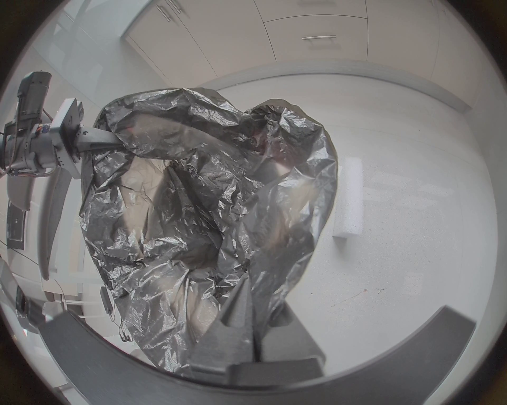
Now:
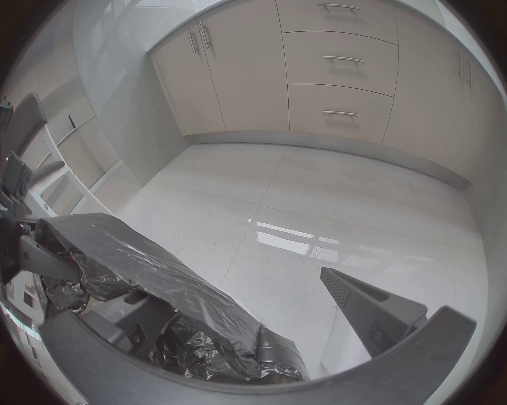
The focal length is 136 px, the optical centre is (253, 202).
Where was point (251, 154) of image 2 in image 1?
[246, 91]
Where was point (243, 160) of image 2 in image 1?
[240, 98]
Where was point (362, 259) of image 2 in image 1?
[355, 150]
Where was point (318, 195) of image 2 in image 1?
[311, 108]
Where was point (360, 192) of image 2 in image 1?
[351, 102]
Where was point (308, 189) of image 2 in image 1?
[302, 106]
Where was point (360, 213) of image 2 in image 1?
[350, 118]
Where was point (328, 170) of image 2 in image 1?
[318, 89]
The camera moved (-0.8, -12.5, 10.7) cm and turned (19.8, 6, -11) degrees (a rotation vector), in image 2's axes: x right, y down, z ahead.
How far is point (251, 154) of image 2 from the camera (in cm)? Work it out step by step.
Match in image 1: (246, 91)
Lens distortion: too large to triangulate
Estimated depth ≈ 73.0 cm
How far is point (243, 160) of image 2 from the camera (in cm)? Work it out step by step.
Match in image 1: (240, 98)
Lens distortion: too large to triangulate
Estimated depth ≈ 69.8 cm
